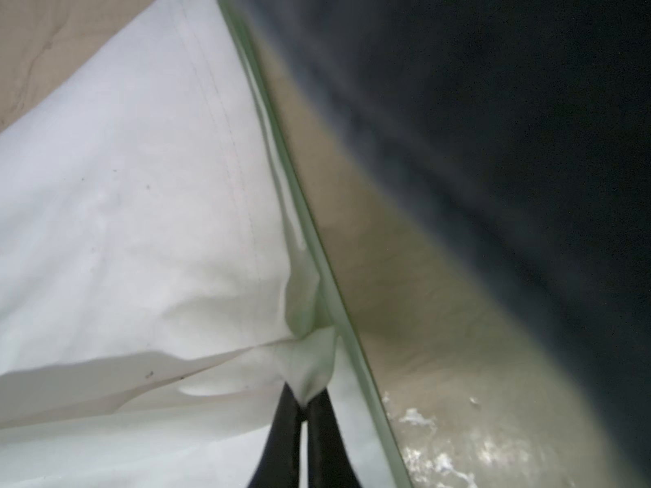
Question: Range to the point at <413, 441>, in mm? Digits only.
Answer: 114

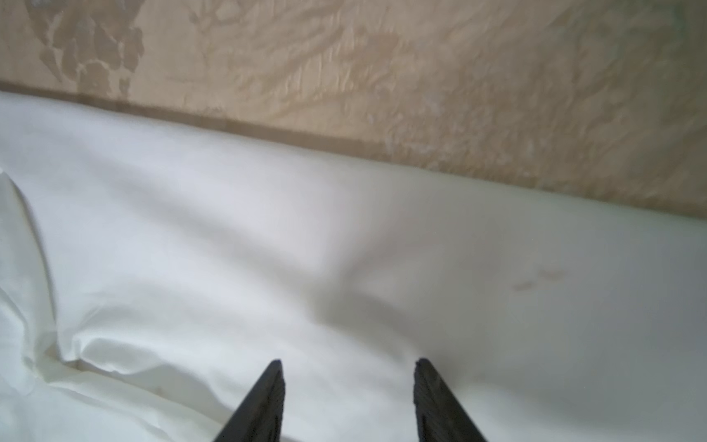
Question: Range to the point at <517, 56>, in mm? Digits only.
Answer: 90

